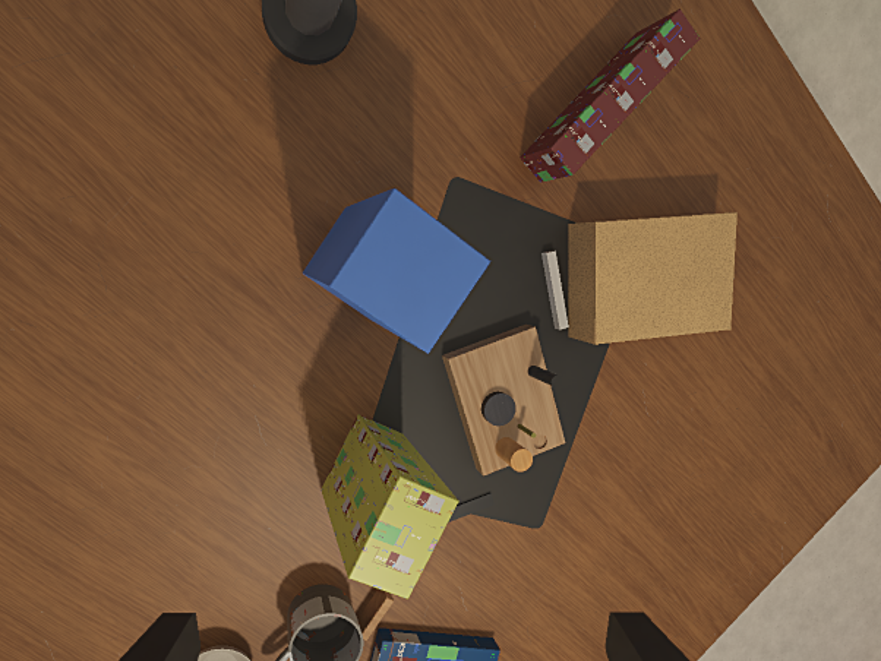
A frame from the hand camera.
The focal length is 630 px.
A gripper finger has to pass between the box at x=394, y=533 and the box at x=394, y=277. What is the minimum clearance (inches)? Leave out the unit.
4.2
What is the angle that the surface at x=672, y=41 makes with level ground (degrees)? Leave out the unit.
0
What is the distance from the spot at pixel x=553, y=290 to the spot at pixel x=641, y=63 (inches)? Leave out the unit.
9.3
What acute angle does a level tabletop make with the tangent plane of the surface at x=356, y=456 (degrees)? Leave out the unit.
90
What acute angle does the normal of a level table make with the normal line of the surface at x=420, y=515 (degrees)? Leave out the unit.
0
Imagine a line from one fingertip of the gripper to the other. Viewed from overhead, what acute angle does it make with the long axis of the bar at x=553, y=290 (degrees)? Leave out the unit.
77
